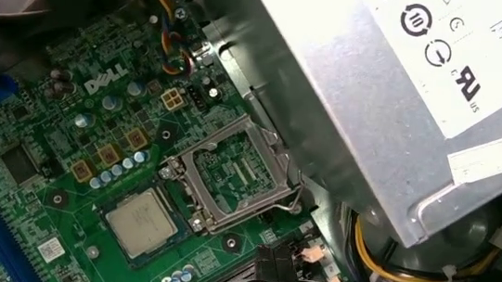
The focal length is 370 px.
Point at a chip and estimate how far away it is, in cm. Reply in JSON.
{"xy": [18, 161], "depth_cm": 21.5}
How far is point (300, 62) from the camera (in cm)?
7.6
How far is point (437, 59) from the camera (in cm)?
7.6
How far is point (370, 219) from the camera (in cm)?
9.8
